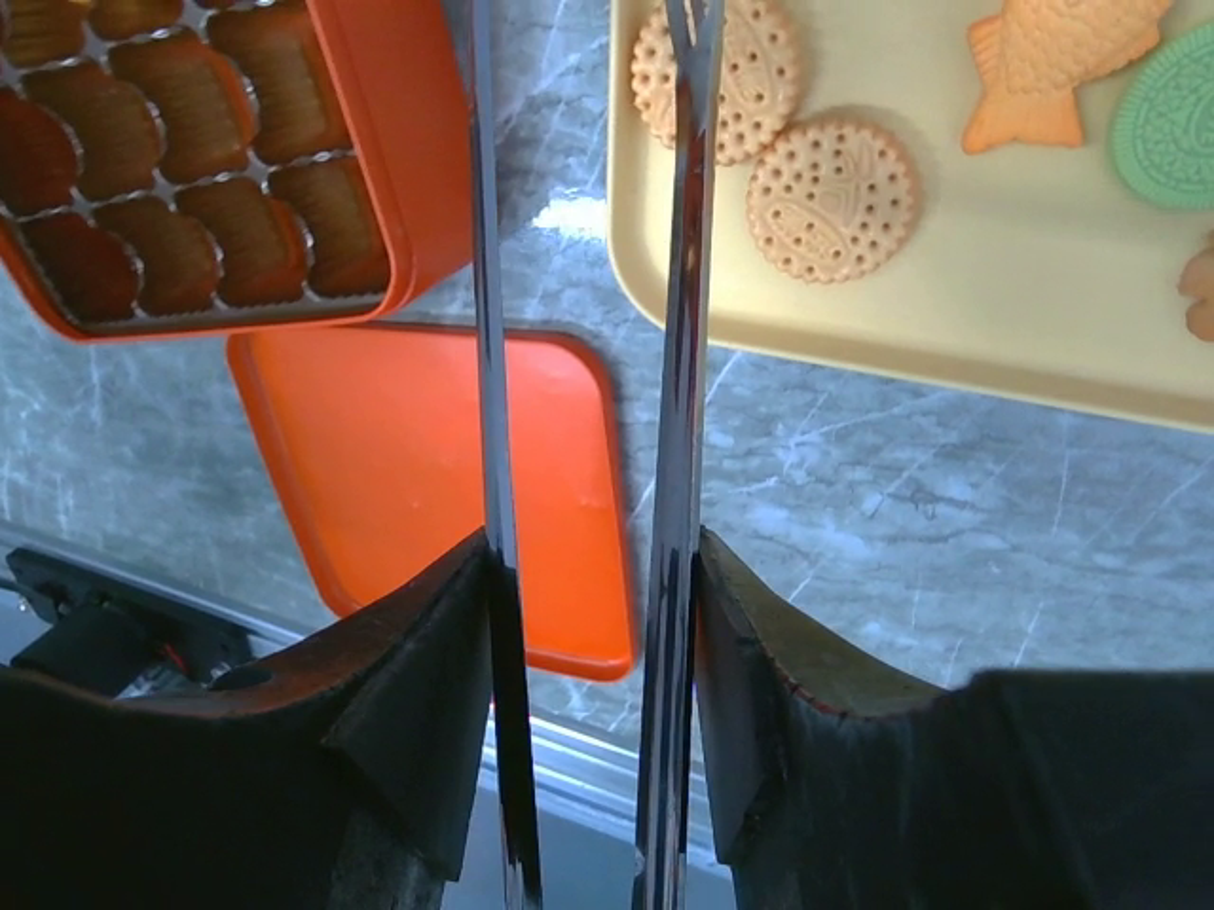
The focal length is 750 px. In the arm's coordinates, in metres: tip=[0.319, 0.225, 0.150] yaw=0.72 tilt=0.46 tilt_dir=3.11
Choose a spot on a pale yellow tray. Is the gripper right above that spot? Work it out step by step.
Pale yellow tray: at (1030, 289)
Spot straight below the gripper: (740, 312)
Error right in the image ≈ 0.086 m
Error up in the image ≈ 0.018 m
Image right, in the arm's axes = (cos(yaw), sin(yaw)) = (cos(0.72), sin(0.72)) = (0.752, 0.659)
Image up, in the arm's axes = (-sin(yaw), cos(yaw)) = (-0.659, 0.752)
Move = error right × image right + error up × image up = 0.086 × (0.752, 0.659) + 0.018 × (-0.659, 0.752) = (0.053, 0.070) m
Goal = tip + move = (0.319, 0.225) + (0.053, 0.070) = (0.372, 0.295) m
Distance to move = √(0.053² + 0.070²) = 0.088 m
Lined up (within 0.02 m)? 0.088 ≥ 0.02, so no
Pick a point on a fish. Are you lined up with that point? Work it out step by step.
Fish: at (1034, 52)
Spot straight below the gripper: (740, 312)
Error right in the image ≈ 0.068 m
Error up in the image ≈ 0.081 m
Image right, in the arm's axes = (cos(yaw), sin(yaw)) = (cos(0.72), sin(0.72)) = (0.752, 0.659)
Image up, in the arm's axes = (-sin(yaw), cos(yaw)) = (-0.659, 0.752)
Move = error right × image right + error up × image up = 0.068 × (0.752, 0.659) + 0.081 × (-0.659, 0.752) = (-0.002, 0.106) m
Goal = tip + move = (0.319, 0.225) + (-0.002, 0.106) = (0.317, 0.331) m
Distance to move = √((-0.002)² + 0.106²) = 0.106 m
Lined up (within 0.02 m)? 0.106 ≥ 0.02, so no
